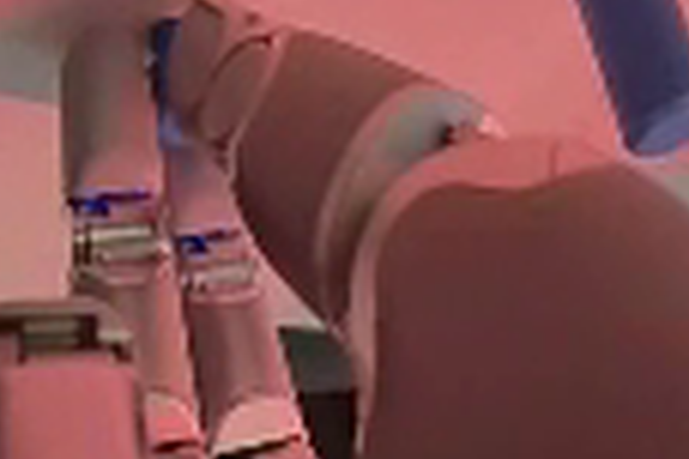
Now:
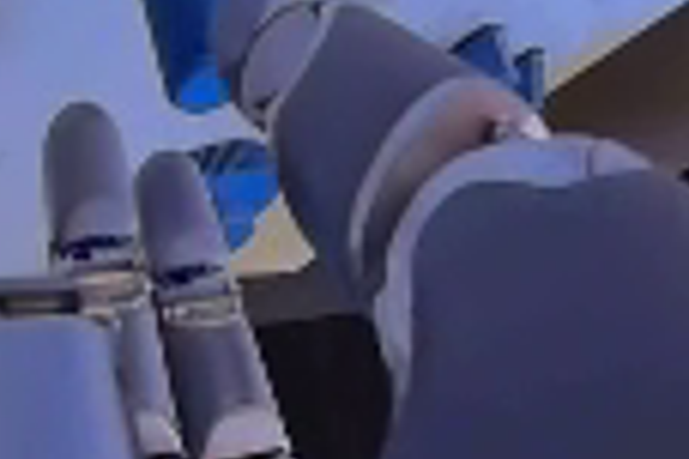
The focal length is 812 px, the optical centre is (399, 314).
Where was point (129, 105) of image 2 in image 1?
hidden
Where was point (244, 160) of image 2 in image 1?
hidden
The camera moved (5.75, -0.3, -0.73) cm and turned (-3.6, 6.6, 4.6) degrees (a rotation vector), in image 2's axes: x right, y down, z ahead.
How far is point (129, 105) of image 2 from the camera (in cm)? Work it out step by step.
In image 1: hidden, so can't triangulate
Depth by eye ≈ 21.2 cm
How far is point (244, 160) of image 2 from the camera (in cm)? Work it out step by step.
In image 1: hidden, so can't triangulate
Depth by eye ≈ 27.6 cm
